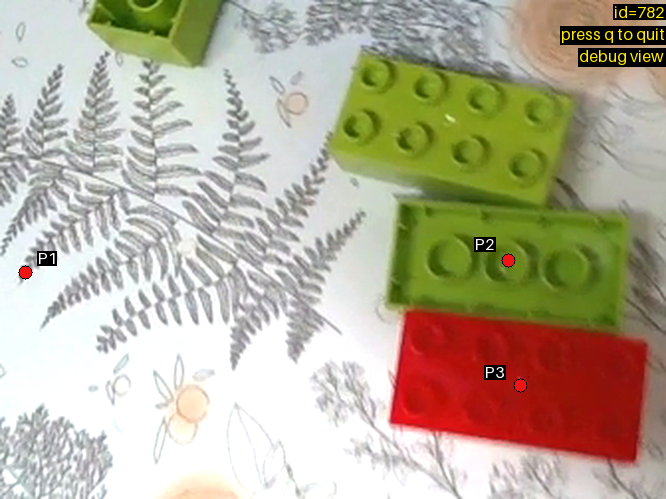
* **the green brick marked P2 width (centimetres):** 3
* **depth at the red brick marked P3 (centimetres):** 20
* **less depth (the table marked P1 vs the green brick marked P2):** green brick
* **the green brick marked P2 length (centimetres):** 6
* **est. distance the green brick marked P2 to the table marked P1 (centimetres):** 16
